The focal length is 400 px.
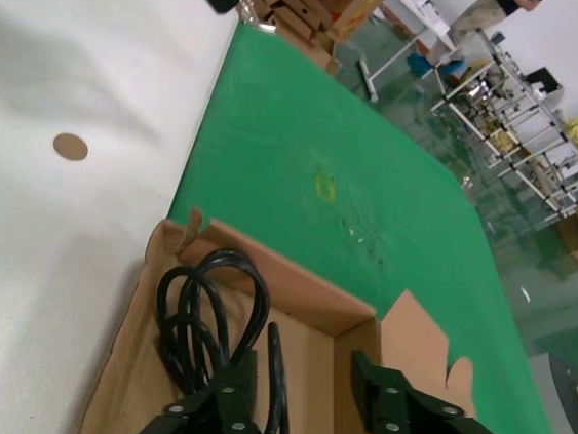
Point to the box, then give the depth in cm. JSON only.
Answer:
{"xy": [302, 299], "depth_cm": 34.4}

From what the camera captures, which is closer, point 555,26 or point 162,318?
point 162,318

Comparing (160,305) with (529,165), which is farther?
(529,165)

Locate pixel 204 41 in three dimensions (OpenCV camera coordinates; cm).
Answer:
(-11.1, -23.1, 52.3)

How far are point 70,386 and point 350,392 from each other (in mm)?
216

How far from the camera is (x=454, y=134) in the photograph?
13.725 ft

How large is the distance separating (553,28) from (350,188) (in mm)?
4752

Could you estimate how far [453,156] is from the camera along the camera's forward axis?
149.36 inches

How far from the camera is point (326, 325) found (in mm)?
371

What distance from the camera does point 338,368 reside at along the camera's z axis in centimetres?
36.0

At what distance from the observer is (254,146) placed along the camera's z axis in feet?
1.521

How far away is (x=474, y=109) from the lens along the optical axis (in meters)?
4.404

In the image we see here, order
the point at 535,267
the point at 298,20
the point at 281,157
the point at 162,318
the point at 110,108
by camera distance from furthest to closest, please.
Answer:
the point at 535,267 → the point at 298,20 → the point at 281,157 → the point at 110,108 → the point at 162,318

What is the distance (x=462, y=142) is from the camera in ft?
13.796

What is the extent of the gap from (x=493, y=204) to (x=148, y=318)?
4046mm

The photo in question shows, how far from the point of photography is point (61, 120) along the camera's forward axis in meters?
0.320

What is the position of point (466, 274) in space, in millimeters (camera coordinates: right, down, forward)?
(283, 92, 647)

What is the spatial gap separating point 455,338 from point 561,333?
3.272 metres
